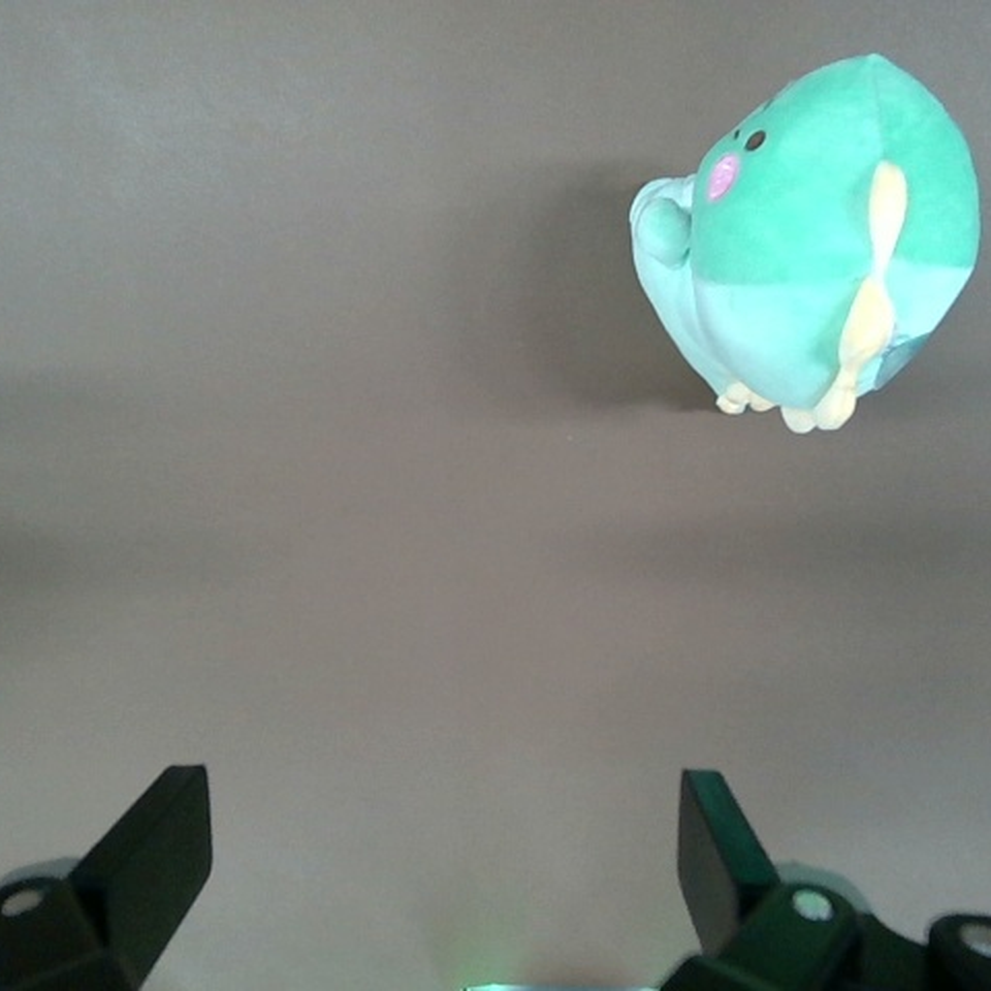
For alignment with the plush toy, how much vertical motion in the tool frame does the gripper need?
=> 12.8cm up
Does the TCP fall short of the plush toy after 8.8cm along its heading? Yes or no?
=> yes
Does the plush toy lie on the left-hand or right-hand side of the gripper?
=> right
